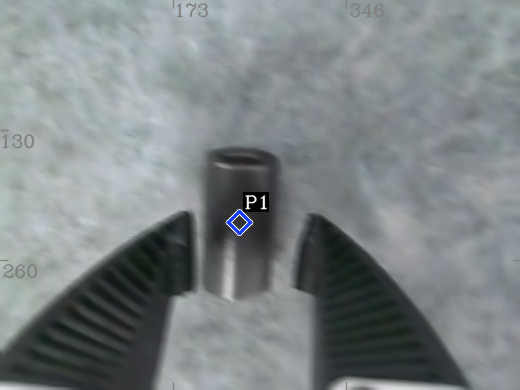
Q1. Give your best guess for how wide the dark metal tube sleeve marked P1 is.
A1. 1.7 cm

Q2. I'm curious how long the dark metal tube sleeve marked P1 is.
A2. 3.6 cm

